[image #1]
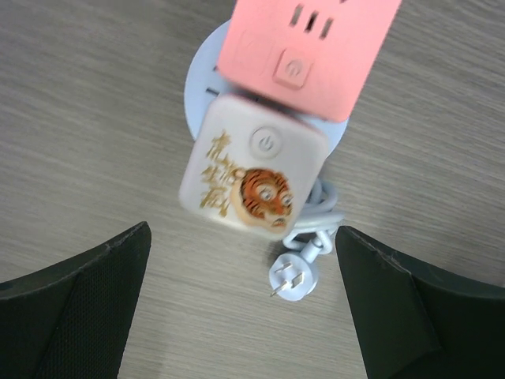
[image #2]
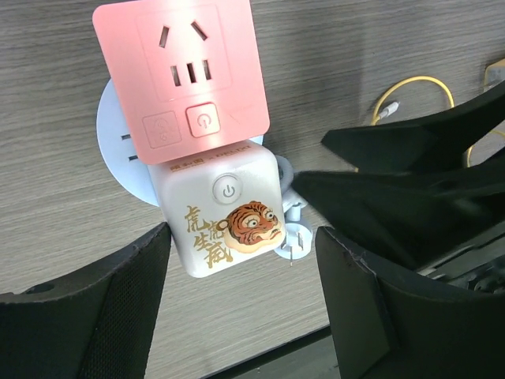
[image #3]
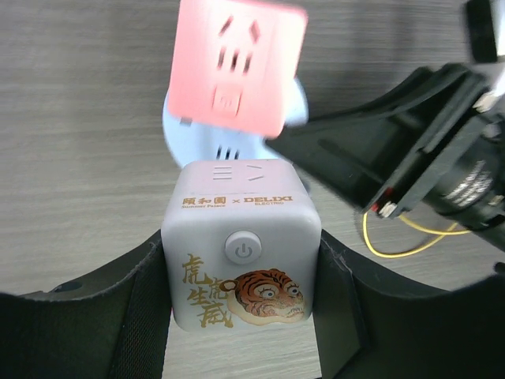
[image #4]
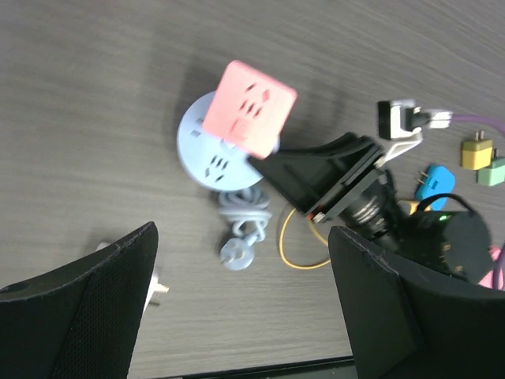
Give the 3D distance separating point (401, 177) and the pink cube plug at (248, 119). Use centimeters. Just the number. 32.4
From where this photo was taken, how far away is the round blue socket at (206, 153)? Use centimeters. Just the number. 30.0
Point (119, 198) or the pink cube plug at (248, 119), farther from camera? point (119, 198)
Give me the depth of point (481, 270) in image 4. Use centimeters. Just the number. 26.0
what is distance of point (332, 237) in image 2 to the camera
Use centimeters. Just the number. 12.3
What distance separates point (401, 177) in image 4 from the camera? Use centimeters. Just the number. 46.8
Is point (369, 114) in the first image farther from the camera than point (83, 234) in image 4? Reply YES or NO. NO
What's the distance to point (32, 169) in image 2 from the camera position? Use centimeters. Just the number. 19.2
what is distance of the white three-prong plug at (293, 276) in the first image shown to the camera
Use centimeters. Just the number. 23.4
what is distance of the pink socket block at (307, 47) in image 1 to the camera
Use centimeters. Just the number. 12.0
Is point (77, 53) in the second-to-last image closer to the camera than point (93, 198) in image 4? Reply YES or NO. YES
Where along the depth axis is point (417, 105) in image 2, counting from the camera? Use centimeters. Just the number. 28.1
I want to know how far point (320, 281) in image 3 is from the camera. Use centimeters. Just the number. 11.8
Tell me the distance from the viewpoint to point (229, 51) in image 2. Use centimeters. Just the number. 12.6
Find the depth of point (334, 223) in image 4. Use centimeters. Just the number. 43.2
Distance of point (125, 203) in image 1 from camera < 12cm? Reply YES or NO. NO
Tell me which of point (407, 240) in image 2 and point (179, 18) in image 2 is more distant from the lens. point (407, 240) in image 2
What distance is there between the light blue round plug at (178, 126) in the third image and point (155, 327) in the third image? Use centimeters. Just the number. 13.8
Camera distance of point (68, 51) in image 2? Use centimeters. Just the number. 17.5
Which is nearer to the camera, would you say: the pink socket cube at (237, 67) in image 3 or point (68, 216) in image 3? pink socket cube at (237, 67) in image 3
